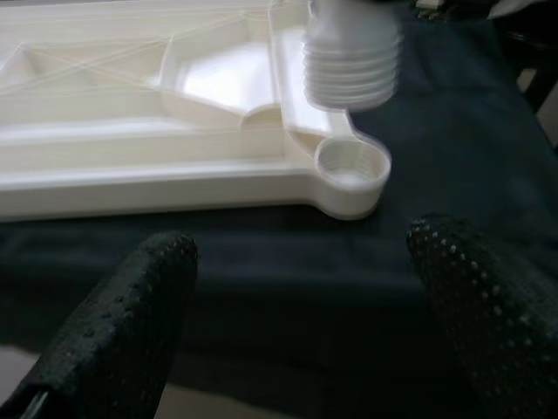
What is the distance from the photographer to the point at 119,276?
0.229 feet

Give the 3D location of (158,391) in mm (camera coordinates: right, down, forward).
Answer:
(-24, 36, 69)

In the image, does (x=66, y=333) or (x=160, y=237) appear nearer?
(x=66, y=333)

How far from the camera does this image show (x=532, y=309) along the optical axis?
6.0 centimetres

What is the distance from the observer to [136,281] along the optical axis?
0.069 m

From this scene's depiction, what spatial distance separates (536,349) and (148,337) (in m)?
0.067

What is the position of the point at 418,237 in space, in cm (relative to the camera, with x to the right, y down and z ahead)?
(3.6, 0.8, 9.4)

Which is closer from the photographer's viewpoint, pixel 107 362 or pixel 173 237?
pixel 107 362

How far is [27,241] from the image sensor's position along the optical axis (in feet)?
0.792

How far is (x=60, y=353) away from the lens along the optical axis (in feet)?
0.181

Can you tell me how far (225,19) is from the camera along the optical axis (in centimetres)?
37.2

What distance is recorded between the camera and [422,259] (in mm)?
93

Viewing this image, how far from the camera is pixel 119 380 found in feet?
0.191

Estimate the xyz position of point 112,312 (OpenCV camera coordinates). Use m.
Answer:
(-0.029, 0.018, 0.061)

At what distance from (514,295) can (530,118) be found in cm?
31.4

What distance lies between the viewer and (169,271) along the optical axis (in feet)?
0.262

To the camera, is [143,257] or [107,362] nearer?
[107,362]

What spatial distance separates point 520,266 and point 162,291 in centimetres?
7.3

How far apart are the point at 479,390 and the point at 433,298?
0.022 metres

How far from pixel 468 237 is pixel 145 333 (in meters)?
0.071

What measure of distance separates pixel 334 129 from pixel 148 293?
0.211m
